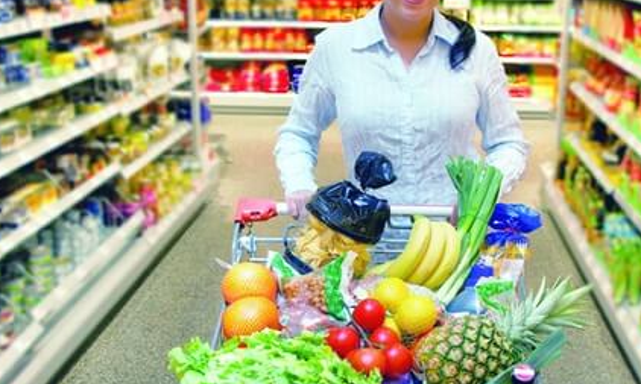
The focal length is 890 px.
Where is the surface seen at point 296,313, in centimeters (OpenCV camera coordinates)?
(-4, 23, 167)

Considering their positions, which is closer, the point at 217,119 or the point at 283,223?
the point at 283,223

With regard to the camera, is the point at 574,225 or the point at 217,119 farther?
the point at 217,119

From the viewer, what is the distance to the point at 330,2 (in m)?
8.86

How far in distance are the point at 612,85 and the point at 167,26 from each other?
2.94 m

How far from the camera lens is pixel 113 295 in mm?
4178

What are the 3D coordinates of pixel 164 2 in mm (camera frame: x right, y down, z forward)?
(-962, -1178, 5616)

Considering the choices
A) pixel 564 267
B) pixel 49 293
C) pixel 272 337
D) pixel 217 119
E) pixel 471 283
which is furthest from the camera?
pixel 217 119

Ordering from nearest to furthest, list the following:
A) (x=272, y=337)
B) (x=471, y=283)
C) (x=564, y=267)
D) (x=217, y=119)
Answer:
(x=272, y=337)
(x=471, y=283)
(x=564, y=267)
(x=217, y=119)

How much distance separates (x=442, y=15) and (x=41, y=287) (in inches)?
90.5

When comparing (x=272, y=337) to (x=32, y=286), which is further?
(x=32, y=286)

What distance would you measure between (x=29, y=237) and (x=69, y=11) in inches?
41.1

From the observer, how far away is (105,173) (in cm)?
453

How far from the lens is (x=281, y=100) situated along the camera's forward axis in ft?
29.5

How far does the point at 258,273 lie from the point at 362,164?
1.08 feet

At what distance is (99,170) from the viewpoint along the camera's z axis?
4.53 metres

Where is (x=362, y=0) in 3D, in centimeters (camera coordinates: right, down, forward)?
(41, -187, 869)

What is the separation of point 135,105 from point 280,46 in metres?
4.41

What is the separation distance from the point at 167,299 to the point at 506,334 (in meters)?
3.04

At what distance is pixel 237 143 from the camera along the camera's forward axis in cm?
763

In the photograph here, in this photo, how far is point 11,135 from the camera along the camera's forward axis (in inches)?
146

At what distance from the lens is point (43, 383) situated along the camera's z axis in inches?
135

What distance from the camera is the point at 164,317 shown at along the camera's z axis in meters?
4.14
